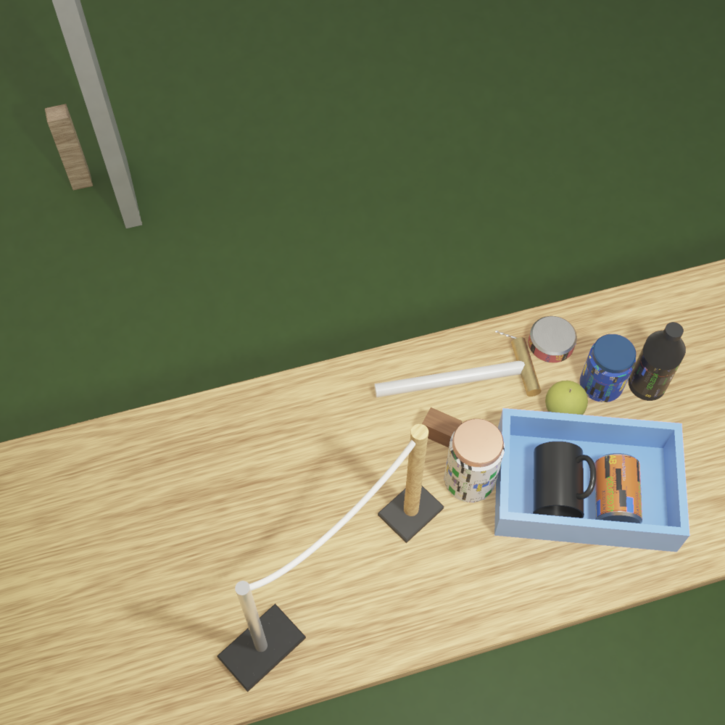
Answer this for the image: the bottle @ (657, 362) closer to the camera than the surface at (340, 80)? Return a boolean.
True
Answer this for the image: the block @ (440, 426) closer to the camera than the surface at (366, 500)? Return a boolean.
False
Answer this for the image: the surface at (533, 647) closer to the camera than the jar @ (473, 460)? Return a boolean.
False
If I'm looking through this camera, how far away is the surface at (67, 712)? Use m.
1.53 meters.
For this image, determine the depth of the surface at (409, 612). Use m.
1.61 meters.
